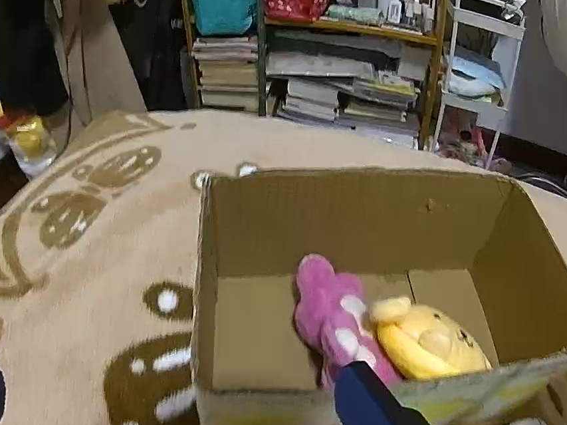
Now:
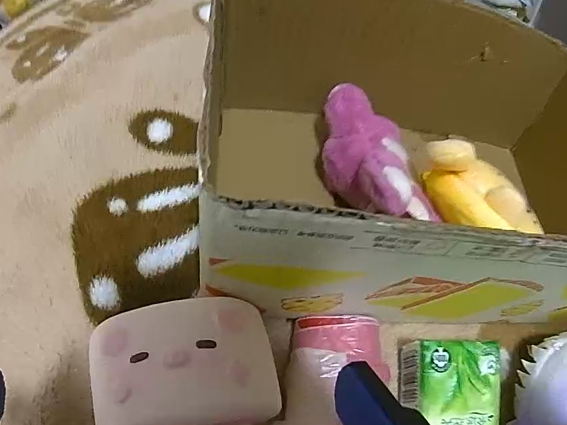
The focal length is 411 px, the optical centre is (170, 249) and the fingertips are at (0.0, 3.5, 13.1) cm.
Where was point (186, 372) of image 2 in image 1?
out of view
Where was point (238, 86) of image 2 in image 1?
[228, 263]
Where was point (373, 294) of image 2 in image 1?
out of view
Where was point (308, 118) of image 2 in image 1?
[287, 279]
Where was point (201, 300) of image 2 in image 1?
out of view
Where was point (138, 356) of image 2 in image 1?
out of view
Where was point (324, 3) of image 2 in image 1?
[289, 200]
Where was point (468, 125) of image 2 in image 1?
[426, 259]
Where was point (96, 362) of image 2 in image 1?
out of view
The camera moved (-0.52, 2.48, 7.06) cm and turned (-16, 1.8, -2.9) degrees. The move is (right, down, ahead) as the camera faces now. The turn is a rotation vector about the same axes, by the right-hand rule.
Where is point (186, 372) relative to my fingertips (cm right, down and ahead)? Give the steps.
Match in image 1: out of view, so can't triangulate
Estimated depth ≈ 14.5 cm
Right of the camera ≈ 0.6 cm
Down from the camera ≈ 4.5 cm
From the fingertips = (right, down, depth) − fingertips = (0.6, 4.5, 14.5) − (0.0, 3.5, 13.1) = (0.6, 1.0, 1.4) cm
Between the fingers? maybe
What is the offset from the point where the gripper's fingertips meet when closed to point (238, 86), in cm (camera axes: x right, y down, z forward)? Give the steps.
Match in image 1: (228, 263)
Lens distortion: too large to triangulate
Estimated depth ≈ 23.5 cm
Right of the camera ≈ 4.1 cm
Down from the camera ≈ -10.0 cm
From the fingertips = (right, down, depth) − fingertips = (4.1, -10.0, 23.5) − (0.0, 3.5, 13.1) = (4.1, -13.5, 10.4) cm
Between the fingers? no
